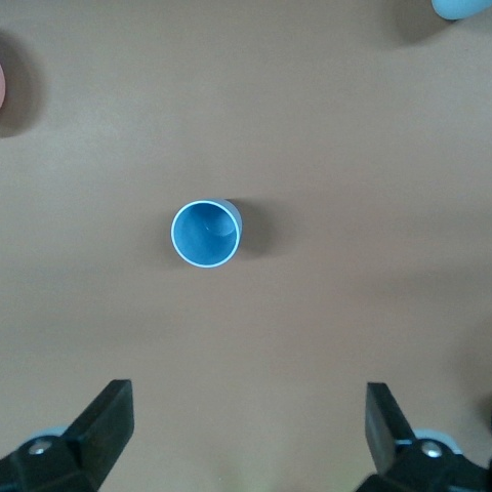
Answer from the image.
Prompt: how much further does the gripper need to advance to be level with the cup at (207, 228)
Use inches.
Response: 15.9 inches

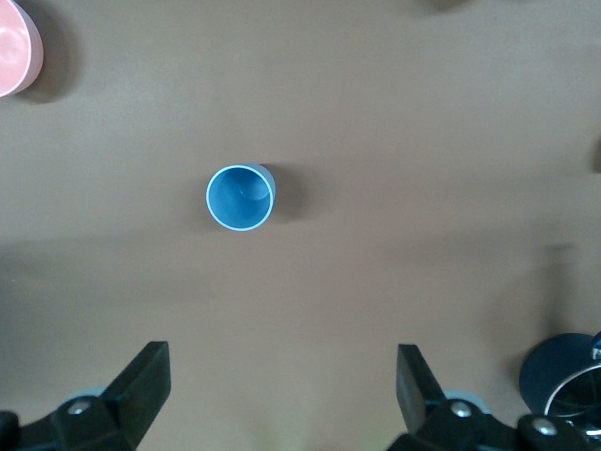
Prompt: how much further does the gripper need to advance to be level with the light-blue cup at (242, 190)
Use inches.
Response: 15.9 inches

